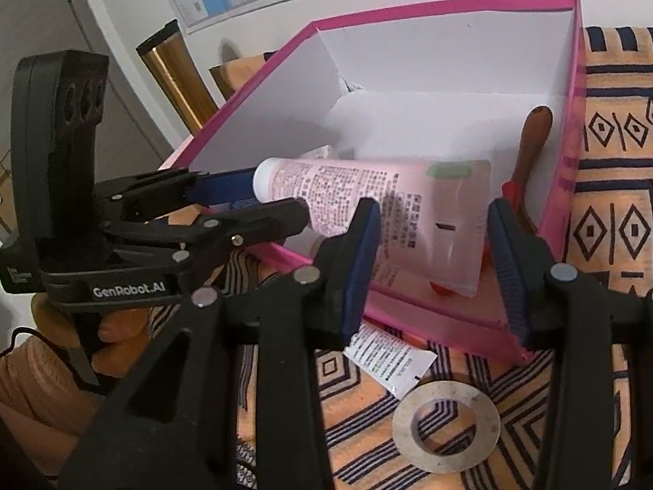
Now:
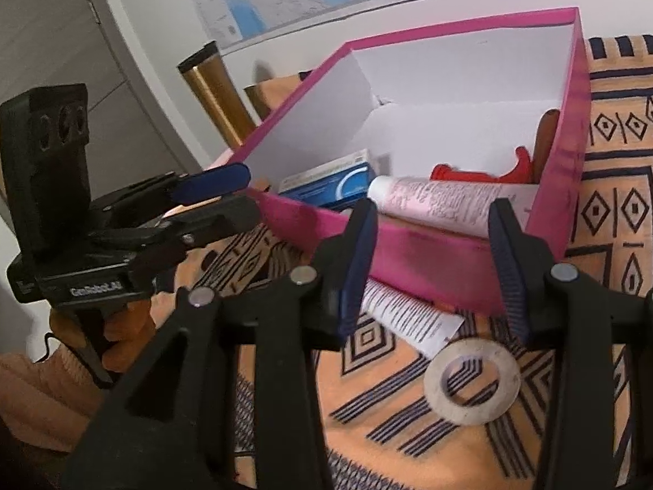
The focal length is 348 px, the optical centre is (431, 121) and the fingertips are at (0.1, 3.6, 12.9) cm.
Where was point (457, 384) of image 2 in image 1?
[429, 427]
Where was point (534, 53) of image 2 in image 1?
[525, 40]
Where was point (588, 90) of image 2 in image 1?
[584, 86]
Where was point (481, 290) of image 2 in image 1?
[460, 317]
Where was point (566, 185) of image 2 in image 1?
[559, 196]
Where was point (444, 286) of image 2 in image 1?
[418, 311]
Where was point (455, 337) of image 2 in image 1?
[426, 375]
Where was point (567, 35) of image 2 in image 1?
[565, 22]
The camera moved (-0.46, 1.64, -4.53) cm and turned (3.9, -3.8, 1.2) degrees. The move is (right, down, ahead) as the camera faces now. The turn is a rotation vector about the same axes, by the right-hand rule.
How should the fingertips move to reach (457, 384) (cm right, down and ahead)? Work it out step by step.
In image 1: (429, 427)
Lens distortion: too large to triangulate
Depth ~ 17.2 cm
Right of the camera ~ 1.6 cm
Down from the camera ~ 16.5 cm
From the fingertips = (right, down, depth) - fingertips = (1.6, 16.5, 17.2) - (0.1, 3.6, 12.9) = (1.5, 12.9, 4.3) cm
Is that point where the fingertips would close? no
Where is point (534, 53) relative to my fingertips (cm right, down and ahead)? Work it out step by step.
In image 1: (525, 40)
Lens distortion: too large to triangulate
Depth ~ 33.0 cm
Right of the camera ~ 10.2 cm
Down from the camera ~ -6.8 cm
From the fingertips = (right, down, depth) - fingertips = (10.2, -6.8, 33.0) - (0.1, 3.6, 12.9) = (10.1, -10.4, 20.1) cm
Is that point where the fingertips would close? no
